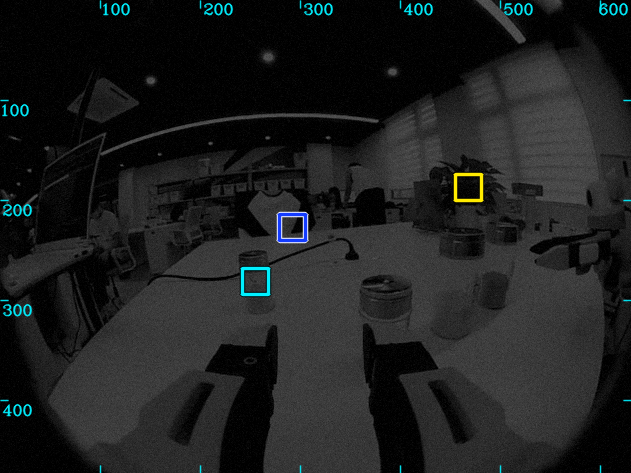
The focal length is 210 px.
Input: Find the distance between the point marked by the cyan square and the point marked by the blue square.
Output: ~90.7 centimetres.
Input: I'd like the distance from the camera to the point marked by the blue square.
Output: ~117.2 centimetres.
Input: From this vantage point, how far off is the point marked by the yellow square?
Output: ~70.6 centimetres.
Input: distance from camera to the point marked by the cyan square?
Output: ~27.4 centimetres.
